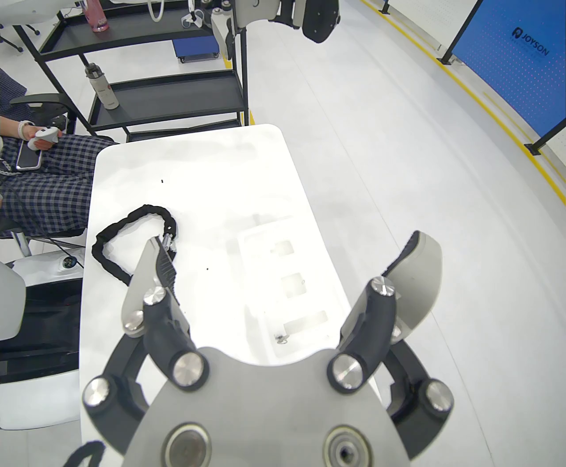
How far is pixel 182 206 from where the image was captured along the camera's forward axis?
1.893ft

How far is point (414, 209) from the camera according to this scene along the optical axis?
1.333 metres

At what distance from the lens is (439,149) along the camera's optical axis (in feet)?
5.246

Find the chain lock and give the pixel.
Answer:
(128,235)

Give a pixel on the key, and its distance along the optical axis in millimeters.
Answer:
(281,339), 431 millimeters

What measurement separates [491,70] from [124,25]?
3.081m

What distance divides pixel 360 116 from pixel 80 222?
1.890 meters

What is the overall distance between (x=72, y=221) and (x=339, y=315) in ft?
2.729

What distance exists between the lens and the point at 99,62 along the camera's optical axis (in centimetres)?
175.9

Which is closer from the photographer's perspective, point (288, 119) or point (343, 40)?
point (288, 119)

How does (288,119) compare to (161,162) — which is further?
(288,119)

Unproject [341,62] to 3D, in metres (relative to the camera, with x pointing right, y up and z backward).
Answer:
(0.646, 1.616, -2.025)

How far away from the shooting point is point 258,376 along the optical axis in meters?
0.058

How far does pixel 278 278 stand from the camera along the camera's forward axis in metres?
0.487

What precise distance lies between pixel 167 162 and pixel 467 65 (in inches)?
126.57

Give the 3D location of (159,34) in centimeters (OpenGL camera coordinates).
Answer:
(-44.2, 71.8, -74.3)

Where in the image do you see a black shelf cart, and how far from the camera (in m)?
(146, 89), 1.107 m

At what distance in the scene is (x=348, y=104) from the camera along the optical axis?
173.6 cm

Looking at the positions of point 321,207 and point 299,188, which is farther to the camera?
point 321,207

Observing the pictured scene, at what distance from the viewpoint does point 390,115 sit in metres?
1.725
